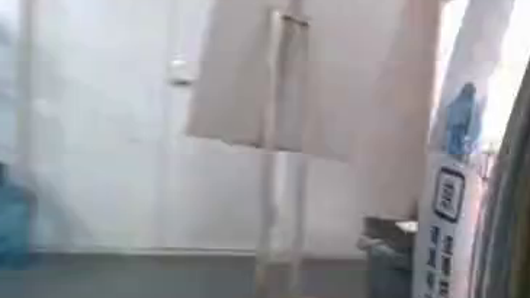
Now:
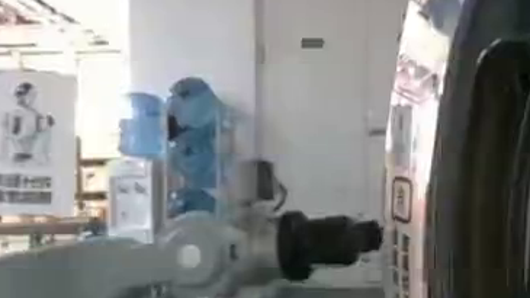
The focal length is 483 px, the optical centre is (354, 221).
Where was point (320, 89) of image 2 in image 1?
[112, 20]
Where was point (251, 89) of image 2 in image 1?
[15, 4]
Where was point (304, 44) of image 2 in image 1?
out of view
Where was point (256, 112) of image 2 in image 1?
[21, 35]
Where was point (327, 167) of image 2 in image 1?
[117, 115]
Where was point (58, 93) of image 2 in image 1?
out of view
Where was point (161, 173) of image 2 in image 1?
out of view
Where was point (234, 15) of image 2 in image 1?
out of view
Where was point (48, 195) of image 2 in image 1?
out of view
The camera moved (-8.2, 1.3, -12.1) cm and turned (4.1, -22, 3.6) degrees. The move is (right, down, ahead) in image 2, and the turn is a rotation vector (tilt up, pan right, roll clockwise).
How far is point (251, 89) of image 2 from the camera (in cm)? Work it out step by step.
Same point in image 1: (15, 4)
Lens distortion: too large to triangulate
Depth by eye ≈ 342.2 cm
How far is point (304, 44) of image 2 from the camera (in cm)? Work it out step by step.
Same point in image 1: out of view, so can't triangulate
Depth by eye ≈ 344.0 cm
